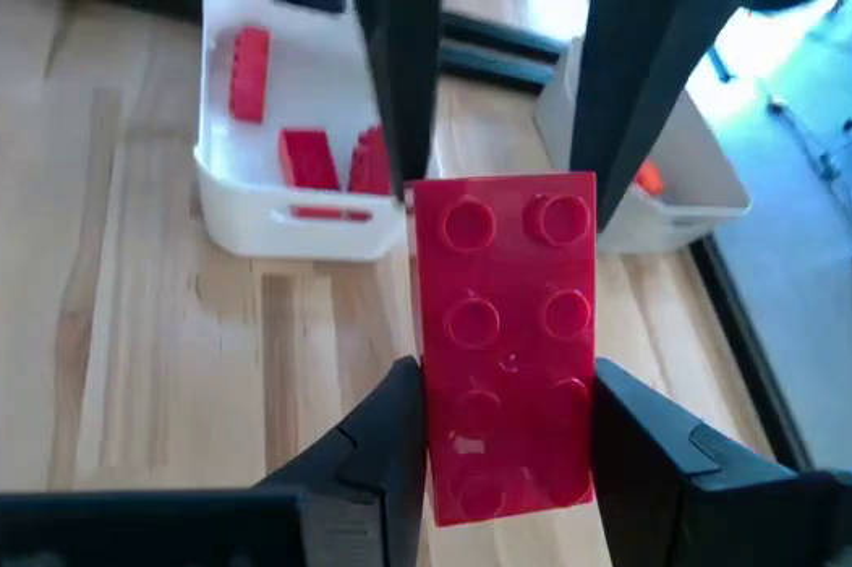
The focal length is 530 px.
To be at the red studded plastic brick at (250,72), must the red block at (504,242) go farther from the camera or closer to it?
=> farther
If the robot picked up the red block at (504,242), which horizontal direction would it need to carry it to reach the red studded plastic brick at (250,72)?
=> left
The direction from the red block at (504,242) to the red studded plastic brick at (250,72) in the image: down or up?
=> up
